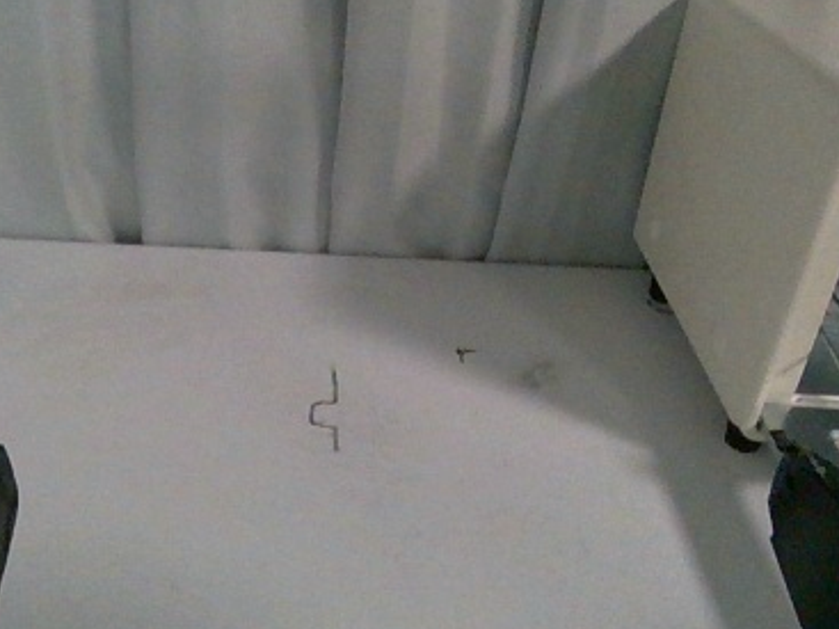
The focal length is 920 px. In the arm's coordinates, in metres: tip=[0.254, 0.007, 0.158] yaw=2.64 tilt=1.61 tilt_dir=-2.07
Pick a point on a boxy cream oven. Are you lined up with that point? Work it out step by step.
Boxy cream oven: pixel (833, 206)
Where the gripper would land if it went straight down: below the picture
Offset right in the picture ≈ 0.224 m
Offset up in the picture ≈ 0.268 m
Picture right, in the arm's axes = (cos(yaw), sin(yaw)) = (cos(2.64), sin(2.64)) = (-0.877, 0.481)
Picture up, in the arm's axes = (-sin(yaw), cos(yaw)) = (-0.481, -0.877)
Move = offset right × picture right + offset up × picture up = 0.224 × (-0.877, 0.481) + 0.268 × (-0.481, -0.877) = (-0.325, -0.127) m
New position = tip + move = (0.254, 0.007) + (-0.325, -0.127) = (-0.071, -0.120) m
Length of the move = √((-0.325)² + (-0.127)²) = 0.349 m
Lined up (within 0.02 m)? 0.349 ≥ 0.02, so no
